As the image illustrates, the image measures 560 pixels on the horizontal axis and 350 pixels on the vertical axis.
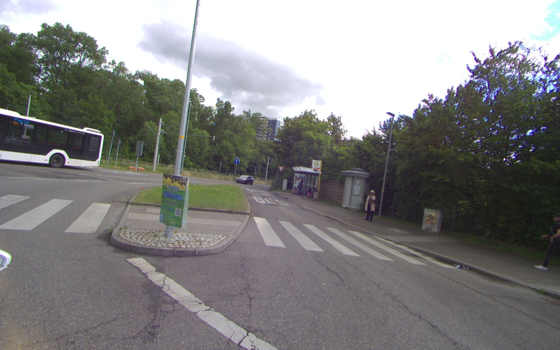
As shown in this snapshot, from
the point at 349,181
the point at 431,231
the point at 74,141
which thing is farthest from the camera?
the point at 74,141

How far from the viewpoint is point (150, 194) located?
37.8 ft

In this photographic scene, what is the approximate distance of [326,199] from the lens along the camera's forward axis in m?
25.6

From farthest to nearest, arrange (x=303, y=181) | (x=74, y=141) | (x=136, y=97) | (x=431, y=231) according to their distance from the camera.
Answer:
1. (x=136, y=97)
2. (x=303, y=181)
3. (x=74, y=141)
4. (x=431, y=231)

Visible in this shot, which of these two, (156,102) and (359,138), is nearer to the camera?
(359,138)

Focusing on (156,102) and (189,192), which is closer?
(189,192)

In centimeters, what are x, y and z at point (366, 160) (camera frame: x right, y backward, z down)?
(669, -2255, -171)

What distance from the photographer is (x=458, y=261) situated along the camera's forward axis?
8921 mm

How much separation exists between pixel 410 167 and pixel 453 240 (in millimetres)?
4256

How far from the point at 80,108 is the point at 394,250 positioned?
5716cm

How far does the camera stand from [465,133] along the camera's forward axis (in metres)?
13.3

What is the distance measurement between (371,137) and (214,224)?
1573cm

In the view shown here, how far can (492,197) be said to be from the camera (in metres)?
15.1

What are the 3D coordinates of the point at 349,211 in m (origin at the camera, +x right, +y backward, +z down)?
(4.33, -18.27, 1.74)

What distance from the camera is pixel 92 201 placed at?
30.1 ft

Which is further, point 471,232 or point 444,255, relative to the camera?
point 471,232

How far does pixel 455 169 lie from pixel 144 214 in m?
13.2

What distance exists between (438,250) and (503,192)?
19.9 feet

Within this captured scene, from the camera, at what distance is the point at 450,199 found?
49.5ft

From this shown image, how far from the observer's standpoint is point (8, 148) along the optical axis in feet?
55.1

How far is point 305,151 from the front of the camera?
32.8m

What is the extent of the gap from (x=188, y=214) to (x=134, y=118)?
7410cm

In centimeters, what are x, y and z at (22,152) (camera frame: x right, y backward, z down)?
(-1572, -1747, -180)
